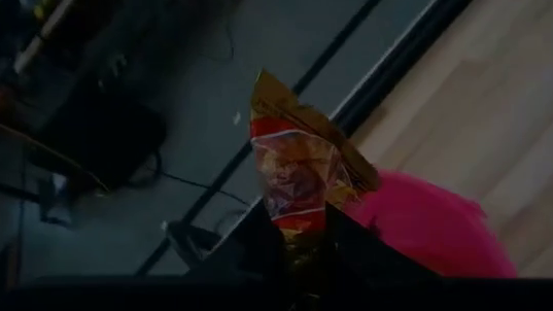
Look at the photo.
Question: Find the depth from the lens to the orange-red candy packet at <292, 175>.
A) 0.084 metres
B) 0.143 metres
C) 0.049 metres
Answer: A)

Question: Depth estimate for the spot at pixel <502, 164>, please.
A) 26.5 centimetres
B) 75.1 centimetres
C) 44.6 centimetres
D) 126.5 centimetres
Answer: A)

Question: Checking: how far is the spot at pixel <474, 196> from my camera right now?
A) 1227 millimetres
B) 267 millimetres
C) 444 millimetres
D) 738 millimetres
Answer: B)

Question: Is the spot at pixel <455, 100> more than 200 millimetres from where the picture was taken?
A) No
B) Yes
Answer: B)

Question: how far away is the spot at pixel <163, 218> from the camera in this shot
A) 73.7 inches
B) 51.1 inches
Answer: A)

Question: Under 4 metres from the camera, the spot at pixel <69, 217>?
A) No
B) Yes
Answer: B)

